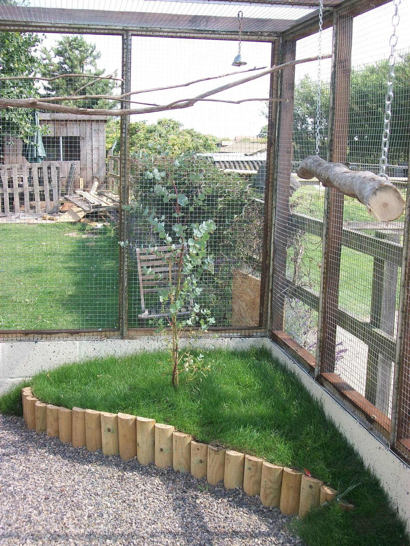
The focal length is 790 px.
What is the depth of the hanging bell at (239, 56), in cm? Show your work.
Endpoints: (242, 11), (235, 66)
Actual span ≈ 28.1 cm
Apparent span = √((242 - 235)² + (66 - 11)²) = 55 px
Distance from the camera = focal length · actual span / apparent span = 790 · 28.1 / 55 = 403.6 cm
